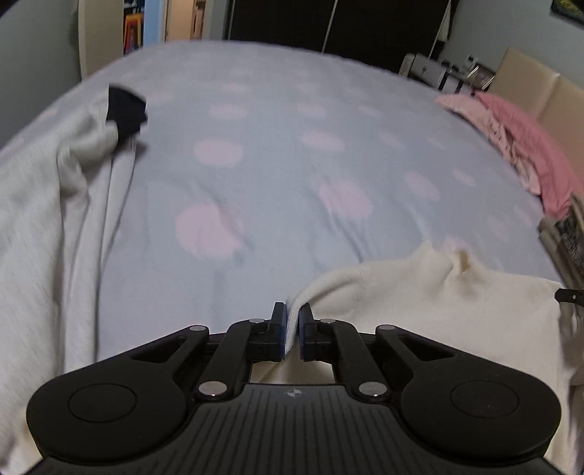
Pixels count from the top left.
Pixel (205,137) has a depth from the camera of 38.8 centimetres.
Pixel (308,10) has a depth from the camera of 154.1 centimetres.
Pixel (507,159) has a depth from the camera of 76.4 centimetres.
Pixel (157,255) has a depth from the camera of 23.8 centimetres.
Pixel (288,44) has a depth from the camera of 177.3 centimetres.
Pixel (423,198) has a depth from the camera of 40.2 centimetres.
